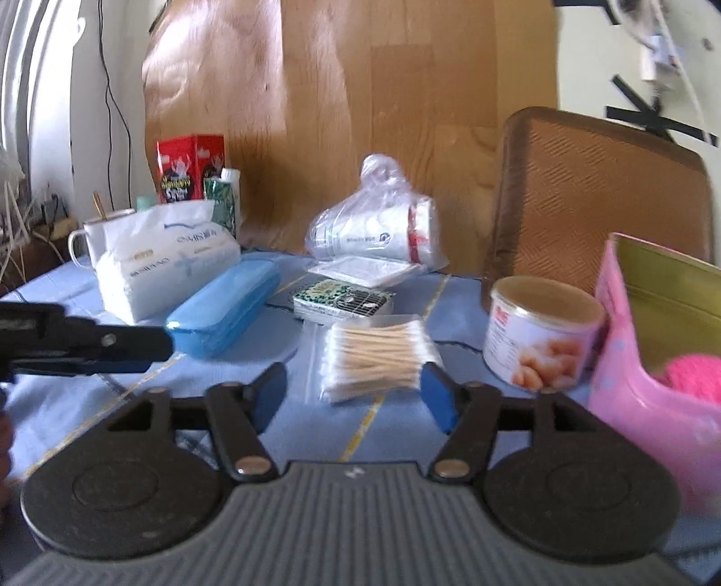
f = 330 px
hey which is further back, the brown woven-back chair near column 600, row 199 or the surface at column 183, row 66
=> surface at column 183, row 66
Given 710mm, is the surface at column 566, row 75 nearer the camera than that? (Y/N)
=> Y
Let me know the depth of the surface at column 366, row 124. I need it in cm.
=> 44.9
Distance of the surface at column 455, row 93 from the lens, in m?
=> 0.386
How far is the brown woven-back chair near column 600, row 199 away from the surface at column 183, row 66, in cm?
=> 73.3
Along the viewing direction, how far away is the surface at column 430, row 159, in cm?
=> 43.9
